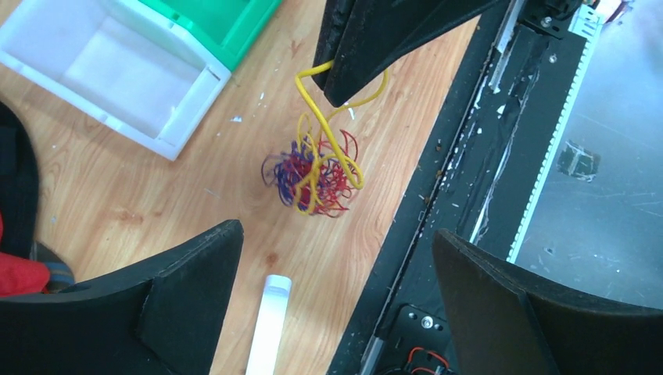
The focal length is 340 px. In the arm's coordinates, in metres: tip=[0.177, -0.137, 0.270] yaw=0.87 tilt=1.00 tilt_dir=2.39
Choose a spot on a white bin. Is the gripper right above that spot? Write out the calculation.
White bin: pixel (100, 50)
Going straight down, the gripper lands at: (319, 232)
Error right in the image ≈ -0.266 m
Error up in the image ≈ 0.208 m
Image right, in the arm's axes = (cos(yaw), sin(yaw)) = (cos(0.87), sin(0.87)) = (0.645, 0.764)
Image up, in the arm's axes = (-sin(yaw), cos(yaw)) = (-0.764, 0.645)
Move = error right · image right + error up · image up = -0.266 · (0.645, 0.764) + 0.208 · (-0.764, 0.645) = (-0.330, -0.069) m
Target = tip + move = (0.177, -0.137) + (-0.330, -0.069) = (-0.153, -0.206) m
Length of the move = √((-0.330)² + (-0.069)²) = 0.337 m
Lined up (within 0.02 m)? 0.337 ≥ 0.02, so no
